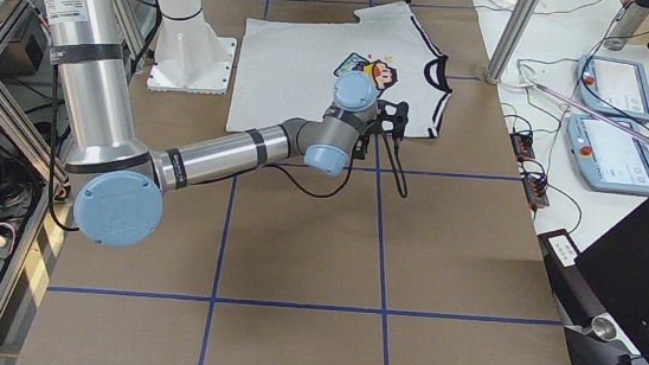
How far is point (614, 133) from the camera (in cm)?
142.2
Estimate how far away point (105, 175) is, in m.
0.593
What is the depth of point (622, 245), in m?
0.883
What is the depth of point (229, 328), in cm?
98.3
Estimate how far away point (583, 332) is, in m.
1.051
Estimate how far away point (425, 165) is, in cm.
124.7
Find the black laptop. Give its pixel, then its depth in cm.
(616, 296), 93.3 cm
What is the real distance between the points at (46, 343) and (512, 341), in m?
1.028
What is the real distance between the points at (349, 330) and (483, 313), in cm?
31.3
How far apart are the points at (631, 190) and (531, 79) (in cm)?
50.2
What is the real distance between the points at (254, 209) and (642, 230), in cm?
83.7
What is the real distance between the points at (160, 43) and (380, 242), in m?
0.938
